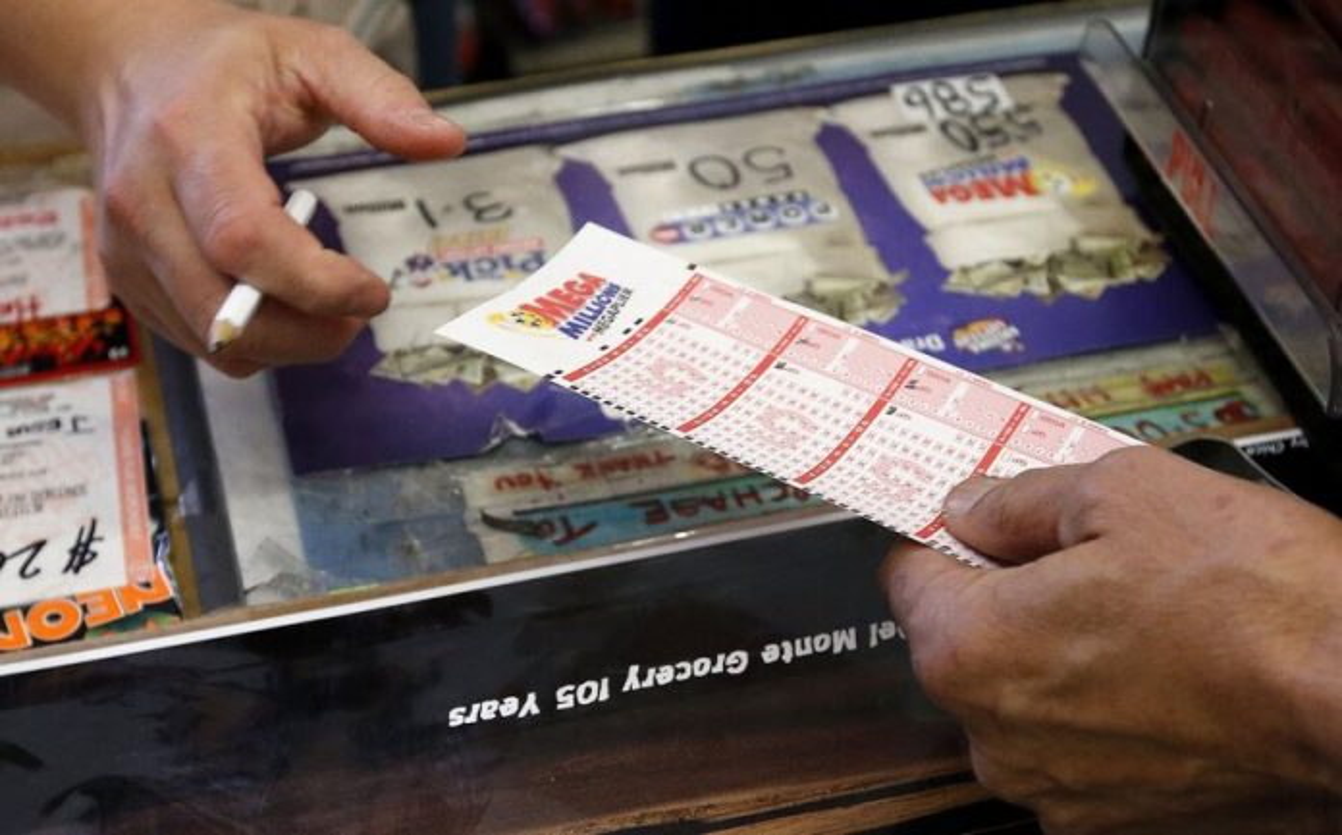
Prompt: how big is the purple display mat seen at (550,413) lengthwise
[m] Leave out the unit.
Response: 0.390

